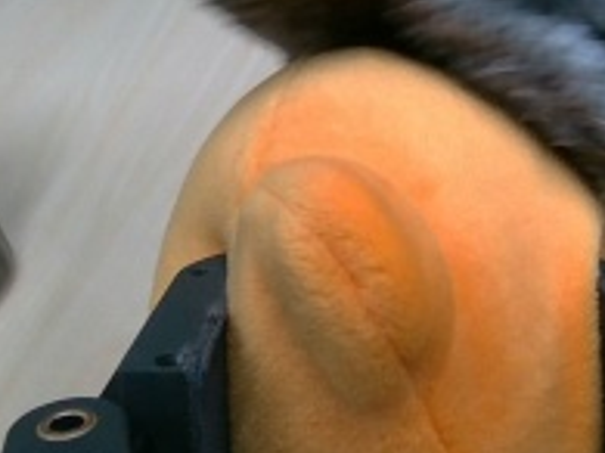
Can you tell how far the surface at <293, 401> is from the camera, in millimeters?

79 millimeters or so.

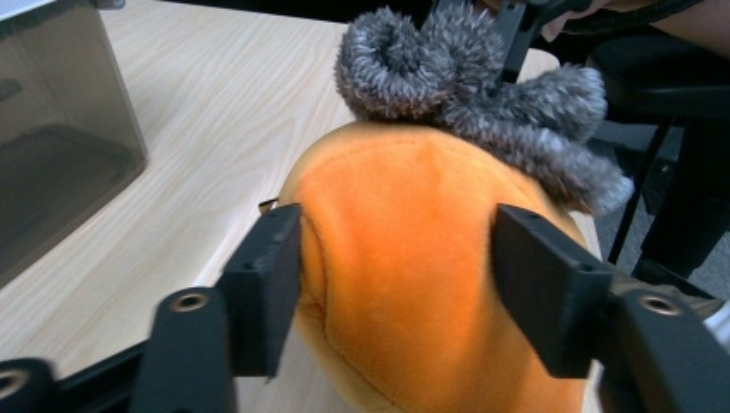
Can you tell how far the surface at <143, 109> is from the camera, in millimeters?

326 millimeters or so.

